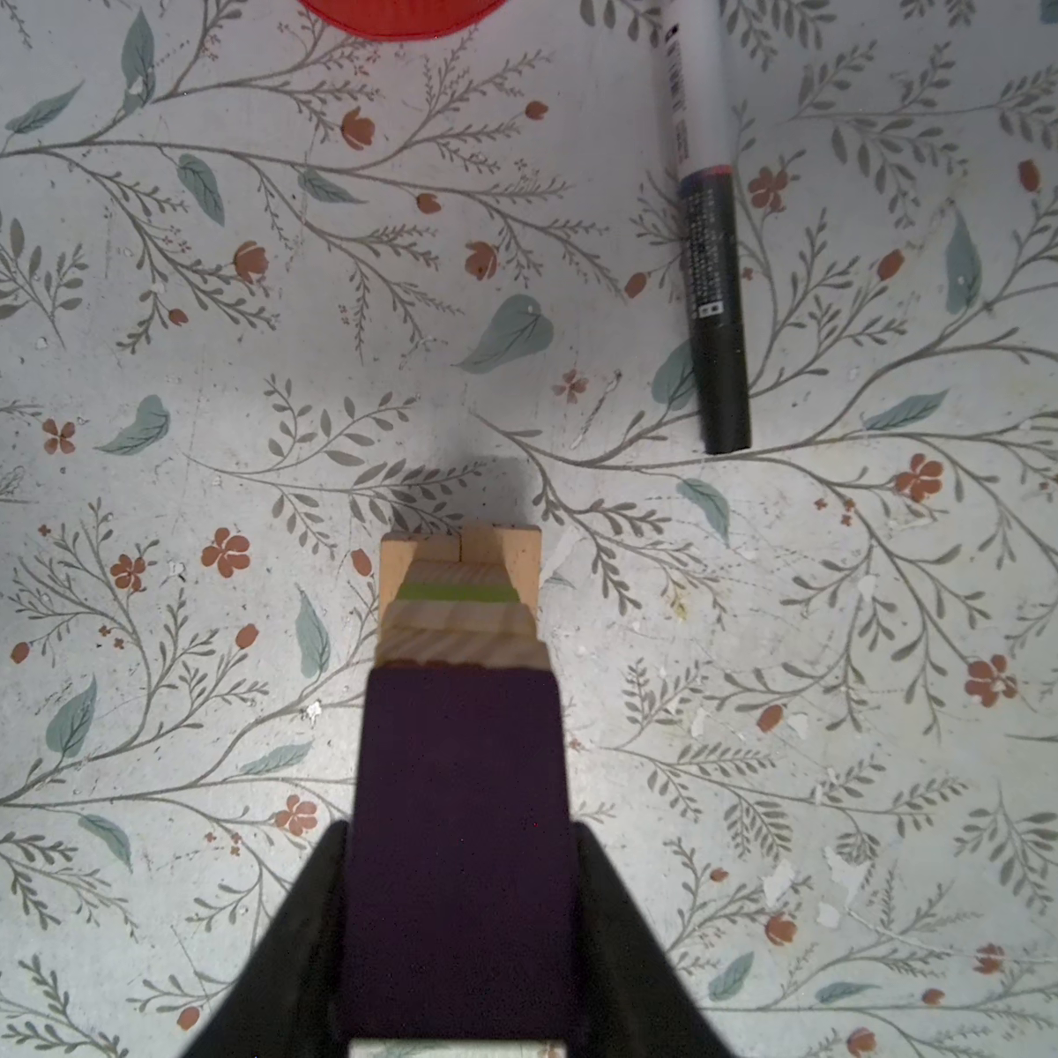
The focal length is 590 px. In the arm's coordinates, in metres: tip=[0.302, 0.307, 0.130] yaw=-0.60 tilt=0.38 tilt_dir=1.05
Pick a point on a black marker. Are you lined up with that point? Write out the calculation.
Black marker: at (695, 60)
Where the gripper would land: (455, 854)
Error right in the image ≈ 0.070 m
Error up in the image ≈ 0.170 m
Image right, in the arm's axes = (cos(yaw), sin(yaw)) = (cos(-0.60), sin(-0.60)) = (0.825, -0.565)
Image up, in the arm's axes = (-sin(yaw), cos(yaw)) = (0.565, 0.825)
Move = error right × image right + error up × image up = 0.070 × (0.825, -0.565) + 0.170 × (0.565, 0.825) = (0.154, 0.101) m
Goal = tip + move = (0.302, 0.307) + (0.154, 0.101) = (0.456, 0.408) m
Length of the move = √(0.154² + 0.101²) = 0.184 m
Lined up (within 0.02 m)? 0.184 ≥ 0.02, so no
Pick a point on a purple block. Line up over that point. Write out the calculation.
Purple block: at (459, 853)
Where the gripper would land: (455, 854)
Error right in the image ≈ 0.002 m
Error up in the image ≈ 0.010 m
Image right, in the arm's axes = (cos(yaw), sin(yaw)) = (cos(-0.60), sin(-0.60)) = (0.825, -0.565)
Image up, in the arm's axes = (-sin(yaw), cos(yaw)) = (0.565, 0.825)
Move = error right × image right + error up × image up = 0.002 × (0.825, -0.565) + 0.010 × (0.565, 0.825) = (0.007, 0.007) m
Goal = tip + move = (0.302, 0.307) + (0.007, 0.007) = (0.309, 0.314) m
Length of the move = √(0.007² + 0.007²) = 0.010 m
Already lined up (within 0.02 m)? 0.010 < 0.02, so yes
